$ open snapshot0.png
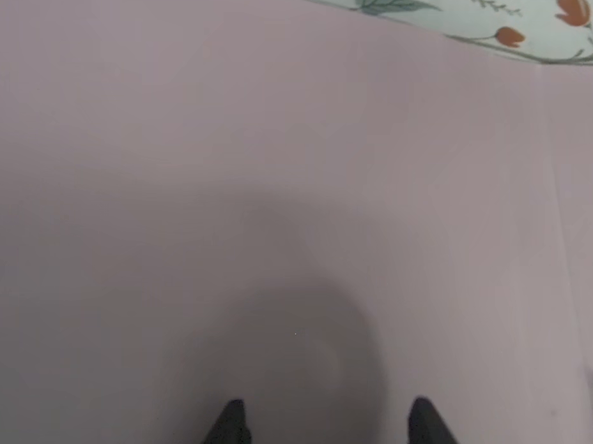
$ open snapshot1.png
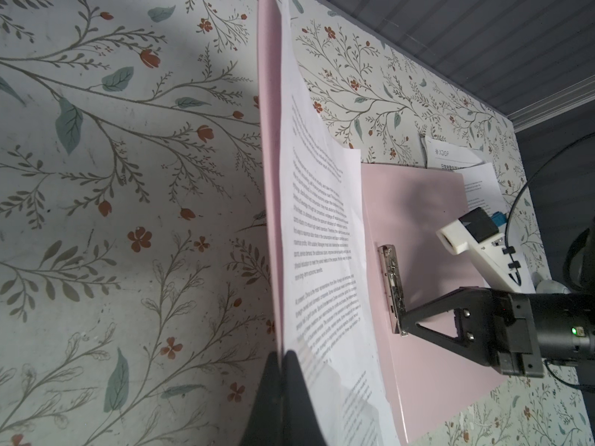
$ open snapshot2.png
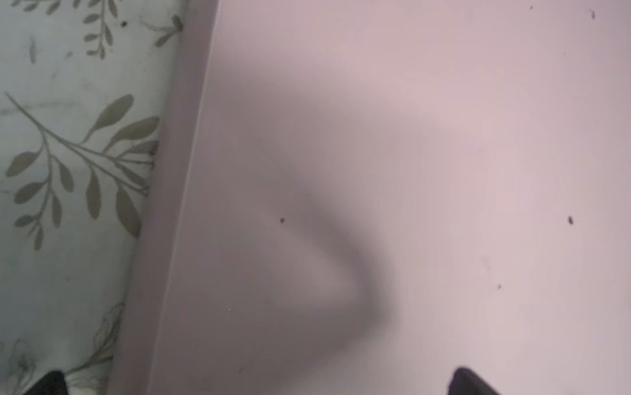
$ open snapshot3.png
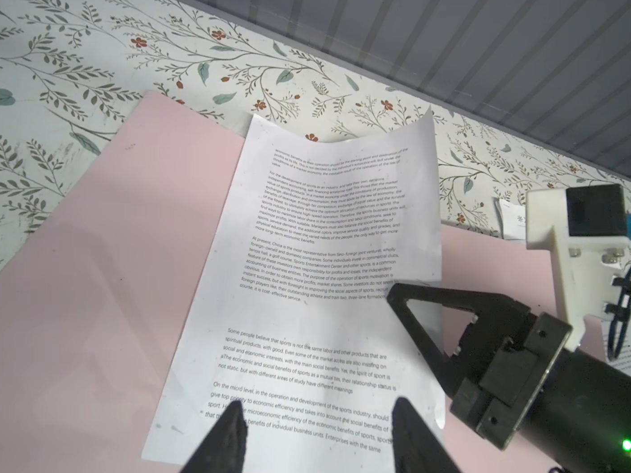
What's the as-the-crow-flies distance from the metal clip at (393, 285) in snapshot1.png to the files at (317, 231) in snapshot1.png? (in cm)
roughly 21.5 cm
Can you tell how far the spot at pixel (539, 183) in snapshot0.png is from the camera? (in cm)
roughly 13.7 cm
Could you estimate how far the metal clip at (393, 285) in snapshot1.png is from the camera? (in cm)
roughly 31.1 cm
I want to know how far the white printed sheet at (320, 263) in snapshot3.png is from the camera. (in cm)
roughly 29.5 cm
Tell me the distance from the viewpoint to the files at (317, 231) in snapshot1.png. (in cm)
roughly 13.5 cm
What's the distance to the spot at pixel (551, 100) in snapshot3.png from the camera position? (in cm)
roughly 50.6 cm
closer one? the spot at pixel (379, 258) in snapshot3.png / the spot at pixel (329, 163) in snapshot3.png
the spot at pixel (379, 258) in snapshot3.png
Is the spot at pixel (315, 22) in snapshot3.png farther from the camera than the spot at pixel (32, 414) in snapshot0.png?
yes
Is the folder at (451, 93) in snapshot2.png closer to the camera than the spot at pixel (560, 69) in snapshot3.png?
yes
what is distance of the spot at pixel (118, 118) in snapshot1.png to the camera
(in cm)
roughly 18.9 cm
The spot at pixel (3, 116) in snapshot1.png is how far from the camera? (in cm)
roughly 15.2 cm
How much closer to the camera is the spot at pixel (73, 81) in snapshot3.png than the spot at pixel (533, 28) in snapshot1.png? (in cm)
19.0 cm
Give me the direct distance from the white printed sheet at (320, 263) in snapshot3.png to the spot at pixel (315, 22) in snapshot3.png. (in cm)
roughly 34.7 cm
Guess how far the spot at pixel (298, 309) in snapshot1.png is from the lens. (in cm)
roughly 10.0 cm
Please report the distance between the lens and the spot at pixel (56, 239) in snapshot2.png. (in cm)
roughly 10.0 cm
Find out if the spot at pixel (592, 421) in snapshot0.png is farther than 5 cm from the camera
yes
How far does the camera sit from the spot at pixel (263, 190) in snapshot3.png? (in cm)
roughly 31.3 cm
